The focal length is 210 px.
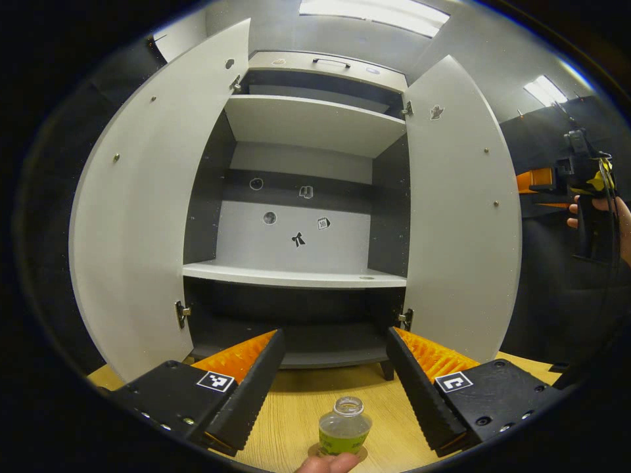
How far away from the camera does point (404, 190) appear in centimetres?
46.7

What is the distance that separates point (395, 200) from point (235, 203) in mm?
456

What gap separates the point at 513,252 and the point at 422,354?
208 millimetres

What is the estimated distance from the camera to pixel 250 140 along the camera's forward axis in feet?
1.956

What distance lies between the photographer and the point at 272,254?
0.631 m

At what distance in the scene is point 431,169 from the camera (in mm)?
357

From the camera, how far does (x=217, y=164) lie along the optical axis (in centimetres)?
49.1

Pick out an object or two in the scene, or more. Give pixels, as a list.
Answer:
- bottle [344,427]
- coaster [362,454]

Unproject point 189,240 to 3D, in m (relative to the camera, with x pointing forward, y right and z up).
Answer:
(0.393, -0.267, -0.007)

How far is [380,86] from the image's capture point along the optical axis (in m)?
0.444

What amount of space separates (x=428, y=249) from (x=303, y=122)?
1.541ft

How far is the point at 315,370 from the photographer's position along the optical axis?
48.0 centimetres

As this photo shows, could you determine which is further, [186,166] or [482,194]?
[186,166]

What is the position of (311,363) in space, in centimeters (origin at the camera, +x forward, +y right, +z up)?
(36.2, -1.7, -29.2)

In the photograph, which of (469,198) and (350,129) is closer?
(469,198)

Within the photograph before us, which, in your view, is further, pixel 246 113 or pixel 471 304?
pixel 246 113

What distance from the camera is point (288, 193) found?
0.631 metres

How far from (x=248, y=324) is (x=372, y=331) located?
355 mm
